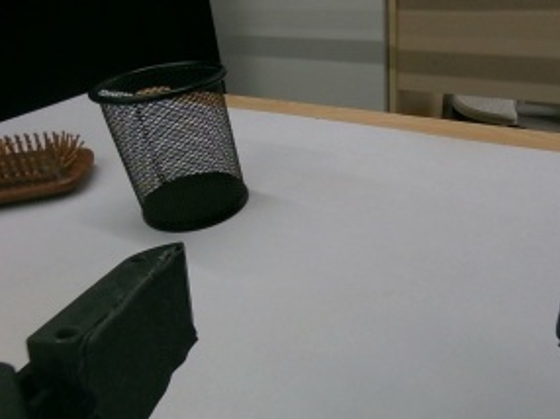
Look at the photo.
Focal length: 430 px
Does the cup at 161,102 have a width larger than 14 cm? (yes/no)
no
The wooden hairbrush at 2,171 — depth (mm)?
378 mm
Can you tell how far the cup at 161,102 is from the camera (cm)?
25.8 cm
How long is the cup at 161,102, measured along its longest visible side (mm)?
125 mm
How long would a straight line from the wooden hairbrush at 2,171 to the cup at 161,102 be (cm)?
22.8 cm
